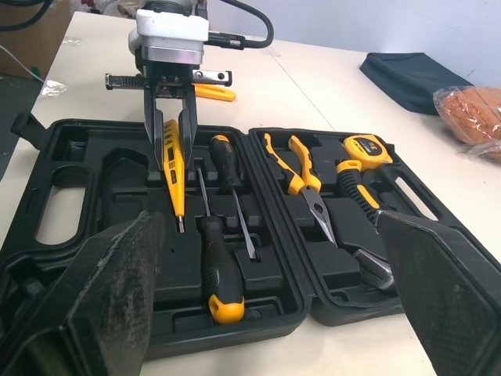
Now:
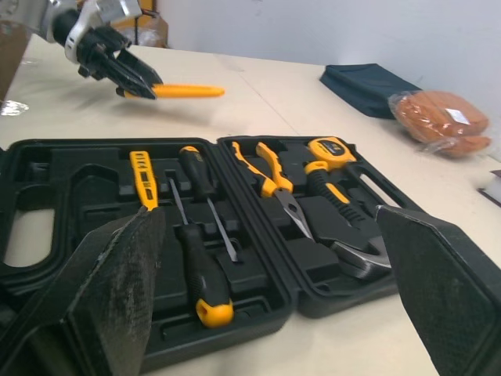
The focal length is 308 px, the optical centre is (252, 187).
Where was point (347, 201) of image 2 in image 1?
[378, 206]
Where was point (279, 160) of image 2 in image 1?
[311, 156]
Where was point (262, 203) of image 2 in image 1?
[287, 200]
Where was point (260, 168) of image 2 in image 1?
[289, 163]
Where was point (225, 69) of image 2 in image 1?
[263, 54]
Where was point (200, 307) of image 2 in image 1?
[212, 302]
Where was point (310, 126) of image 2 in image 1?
[346, 121]
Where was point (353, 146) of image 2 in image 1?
[392, 146]
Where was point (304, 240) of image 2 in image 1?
[325, 244]
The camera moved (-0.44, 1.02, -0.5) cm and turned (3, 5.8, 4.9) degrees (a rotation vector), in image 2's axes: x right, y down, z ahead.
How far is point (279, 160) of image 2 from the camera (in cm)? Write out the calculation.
Same point in image 1: (311, 156)
Lens distortion: small
Corrected for the turn = (311, 156) rotated by (-3, -5.8, -4.9) degrees = (277, 169)
Parallax in y = 169 - 160 = 9 px, too small to triangulate
Estimated depth ~ 35.3 cm
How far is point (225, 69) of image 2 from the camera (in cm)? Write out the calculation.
Same point in image 1: (263, 54)
Lens distortion: small
Corrected for the turn = (263, 54) rotated by (-3, -5.8, -4.9) degrees = (221, 73)
Parallax in x = 221 - 225 = -4 px, too small to triangulate
Estimated depth ~ 68.3 cm
